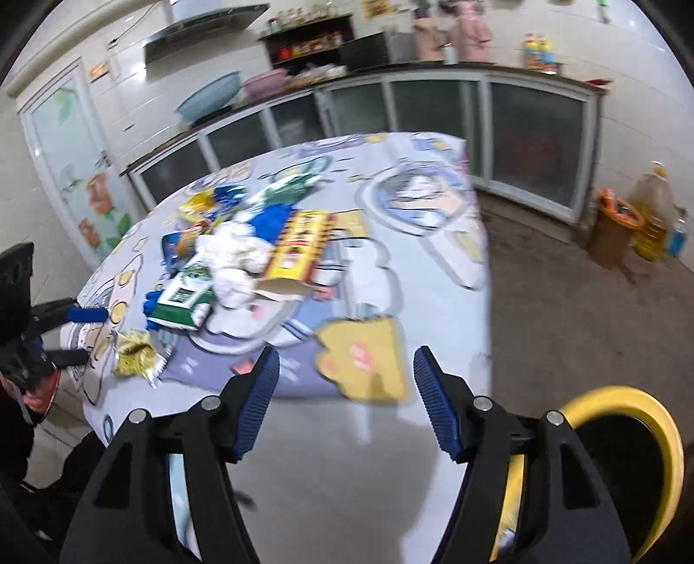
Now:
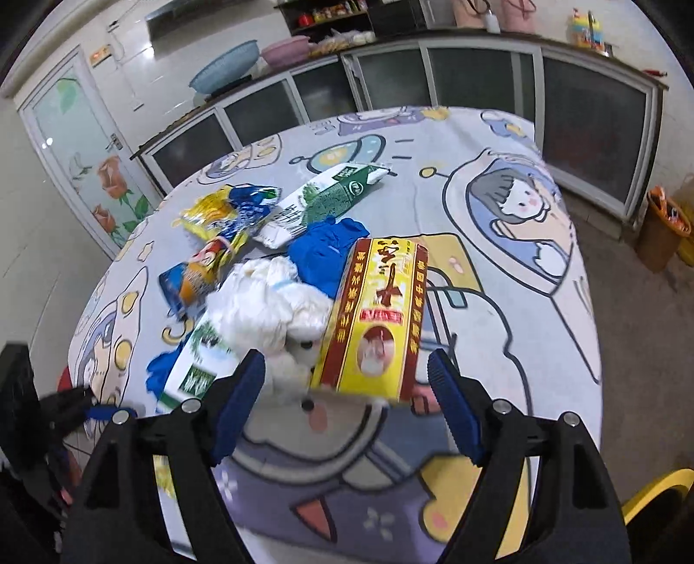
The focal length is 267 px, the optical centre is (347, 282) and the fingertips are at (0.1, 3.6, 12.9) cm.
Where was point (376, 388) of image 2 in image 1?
[289, 275]
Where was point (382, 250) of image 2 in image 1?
[305, 215]
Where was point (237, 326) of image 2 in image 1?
[213, 251]
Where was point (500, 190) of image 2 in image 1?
[401, 183]
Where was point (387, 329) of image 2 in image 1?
[299, 249]
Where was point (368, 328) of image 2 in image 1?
[288, 249]
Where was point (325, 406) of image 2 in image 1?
[262, 305]
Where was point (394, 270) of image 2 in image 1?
[310, 223]
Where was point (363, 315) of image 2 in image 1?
[287, 244]
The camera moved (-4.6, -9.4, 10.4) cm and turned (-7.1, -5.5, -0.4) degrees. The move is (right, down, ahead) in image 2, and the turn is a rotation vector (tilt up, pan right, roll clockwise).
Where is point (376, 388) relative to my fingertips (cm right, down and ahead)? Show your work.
In image 1: (289, 275)
Lens distortion: small
With the camera's turn undone = (289, 275) rotated by (7.1, 5.5, 0.4) degrees = (315, 242)
Parallax in y = 242 - 388 = -146 px
Pixels from centre = 242 - 282 = -40 px
Depth = (focal length * move down - pixels from centre * move ahead) / parallax = (267 * (-9.4) - (-40) * 10.4) / (-146) = (-2509.8 - (-416)) / (-146) = -2093.8 / (-146) = 14.3 cm
Right of the camera: about 1.7 cm
Down from the camera: about 6.0 cm
From the fingertips = (right, down, depth) - fingertips = (1.7, 6.0, 14.3) - (0.1, 3.6, 12.9) = (1.6, 2.4, 1.4) cm
Between the fingers? no
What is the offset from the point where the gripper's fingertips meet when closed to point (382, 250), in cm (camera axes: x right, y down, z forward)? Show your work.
In image 1: (305, 215)
Lens distortion: small
With the camera's turn undone = (305, 215) rotated by (7.1, 5.5, 0.4) degrees = (330, 179)
Parallax in y = 179 - 250 = -71 px
Pixels from centre = 179 - 282 = -103 px
Depth = (focal length * move down - pixels from centre * move ahead) / parallax = (267 * (-9.4) - (-103) * 10.4) / (-71) = (-2509.8 - (-1071.2)) / (-71) = -1438.6 / (-71) = 20.3 cm
Right of the camera = (x - centre x) * depth / focal length = (382 - 347) * 20.3 / 267 = 2.7 cm
Down from the camera = (y - centre y) * depth / focal length = (250 - 282) * 20.3 / 267 = -2.4 cm
From the fingertips = (right, down, depth) - fingertips = (2.7, -2.4, 20.3) - (0.1, 3.6, 12.9) = (2.6, -6.0, 7.4) cm
Between the fingers? no
